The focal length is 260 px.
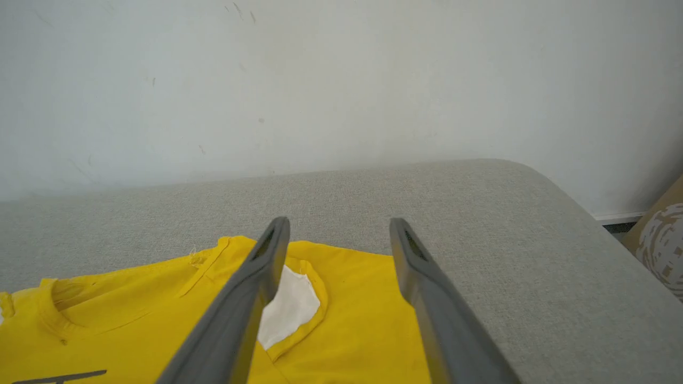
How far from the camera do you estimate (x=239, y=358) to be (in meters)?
0.07

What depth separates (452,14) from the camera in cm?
35.4

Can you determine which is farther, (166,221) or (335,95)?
(335,95)

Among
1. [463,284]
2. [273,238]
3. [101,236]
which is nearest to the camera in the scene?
[273,238]

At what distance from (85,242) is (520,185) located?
54.6cm

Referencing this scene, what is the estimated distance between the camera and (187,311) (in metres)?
0.21

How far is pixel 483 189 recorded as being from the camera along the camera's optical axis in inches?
13.42

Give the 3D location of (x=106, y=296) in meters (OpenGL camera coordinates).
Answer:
(-0.199, -0.090, -0.218)

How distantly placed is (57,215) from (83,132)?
17.8 cm

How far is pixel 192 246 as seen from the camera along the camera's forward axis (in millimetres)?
281

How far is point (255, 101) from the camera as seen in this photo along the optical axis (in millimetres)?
423

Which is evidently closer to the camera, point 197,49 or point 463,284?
point 463,284

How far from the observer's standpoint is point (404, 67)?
1.308 feet

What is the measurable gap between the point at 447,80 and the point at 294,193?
0.30m

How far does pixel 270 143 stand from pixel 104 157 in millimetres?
322

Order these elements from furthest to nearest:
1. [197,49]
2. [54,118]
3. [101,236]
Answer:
[54,118] > [197,49] > [101,236]

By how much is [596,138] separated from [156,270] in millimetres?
743

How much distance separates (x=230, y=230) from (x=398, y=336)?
0.21m

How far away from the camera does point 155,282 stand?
0.23m

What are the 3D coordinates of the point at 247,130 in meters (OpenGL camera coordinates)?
(-0.159, 0.106, -0.457)

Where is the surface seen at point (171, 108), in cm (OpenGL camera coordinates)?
(-27.6, 13.7, -42.6)

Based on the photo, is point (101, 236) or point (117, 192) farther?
point (117, 192)

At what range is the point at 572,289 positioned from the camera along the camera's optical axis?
225 mm
